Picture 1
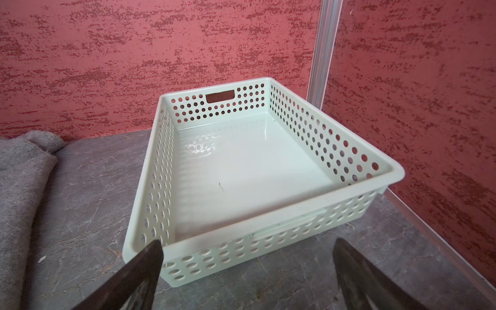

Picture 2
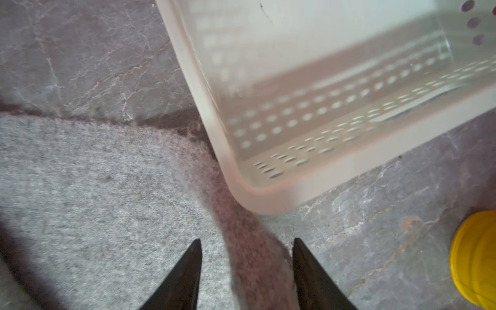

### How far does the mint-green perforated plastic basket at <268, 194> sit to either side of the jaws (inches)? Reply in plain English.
I need to move sideways to line up with the mint-green perforated plastic basket at <268, 194>, and the move is 0.4in right.

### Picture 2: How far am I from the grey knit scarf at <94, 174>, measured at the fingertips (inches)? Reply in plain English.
The gap between the jaw tips and the grey knit scarf at <94, 174> is about 5.5in.

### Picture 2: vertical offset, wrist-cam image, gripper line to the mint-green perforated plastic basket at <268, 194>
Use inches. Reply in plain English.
The gripper's vertical error to the mint-green perforated plastic basket at <268, 194>, expressed in its own frame, is 1.5in up.

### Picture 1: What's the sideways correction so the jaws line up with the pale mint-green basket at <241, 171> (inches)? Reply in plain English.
The left/right gap between the gripper fingers and the pale mint-green basket at <241, 171> measures 0.3in left.

